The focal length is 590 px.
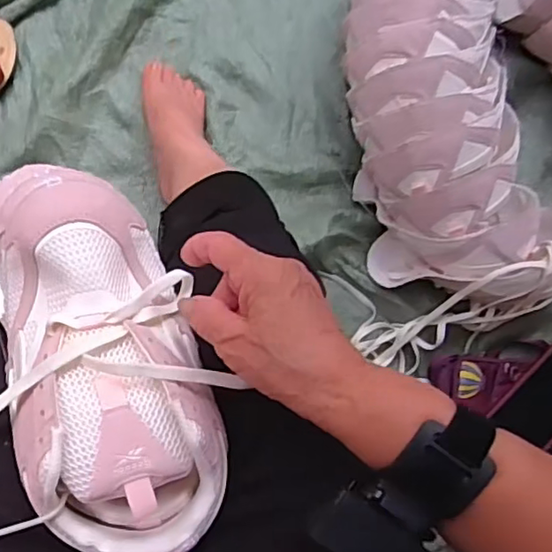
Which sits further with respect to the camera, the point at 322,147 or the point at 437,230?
the point at 322,147

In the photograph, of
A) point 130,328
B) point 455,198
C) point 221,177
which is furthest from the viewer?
point 455,198

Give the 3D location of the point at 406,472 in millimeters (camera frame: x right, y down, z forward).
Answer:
(60, 94, 280)

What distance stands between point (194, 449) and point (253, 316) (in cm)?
8.5

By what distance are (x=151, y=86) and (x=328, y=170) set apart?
255 millimetres

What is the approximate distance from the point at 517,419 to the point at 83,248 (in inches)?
24.15

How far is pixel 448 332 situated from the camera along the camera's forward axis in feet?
2.58

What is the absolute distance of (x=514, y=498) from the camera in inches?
10.23

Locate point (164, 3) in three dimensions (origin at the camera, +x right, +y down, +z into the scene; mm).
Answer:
(-157, -360, 836)

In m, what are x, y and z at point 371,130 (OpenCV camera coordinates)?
(0.104, -0.166, 0.756)

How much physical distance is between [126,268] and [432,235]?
1.518 ft

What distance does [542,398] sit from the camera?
786 mm

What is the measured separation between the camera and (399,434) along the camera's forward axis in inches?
10.84

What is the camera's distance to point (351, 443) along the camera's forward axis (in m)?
0.29

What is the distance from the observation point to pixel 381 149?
736 millimetres

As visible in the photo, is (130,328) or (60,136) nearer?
(130,328)

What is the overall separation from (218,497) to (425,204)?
48.5cm

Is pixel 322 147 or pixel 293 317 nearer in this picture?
pixel 293 317

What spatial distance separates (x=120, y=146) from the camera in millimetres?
786

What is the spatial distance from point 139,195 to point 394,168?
31.7 cm

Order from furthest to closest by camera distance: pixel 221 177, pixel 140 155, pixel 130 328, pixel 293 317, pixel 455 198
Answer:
pixel 140 155 → pixel 455 198 → pixel 221 177 → pixel 130 328 → pixel 293 317

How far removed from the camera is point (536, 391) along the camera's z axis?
78.5 cm

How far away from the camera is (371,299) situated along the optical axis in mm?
809
